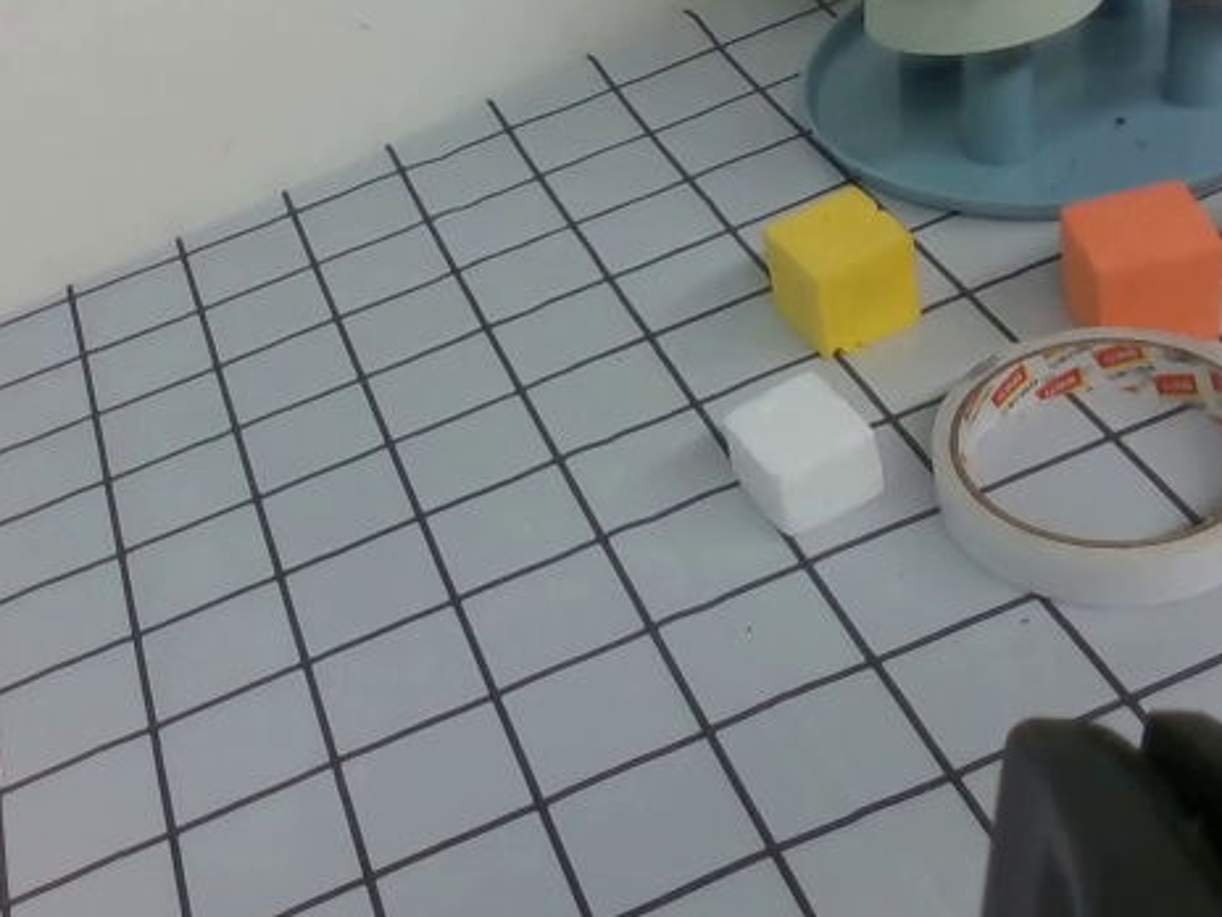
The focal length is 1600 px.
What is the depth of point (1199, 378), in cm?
45.4
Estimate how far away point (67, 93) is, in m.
0.619
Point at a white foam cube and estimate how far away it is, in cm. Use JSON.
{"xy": [804, 451], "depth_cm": 44.8}
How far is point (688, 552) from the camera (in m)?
0.468
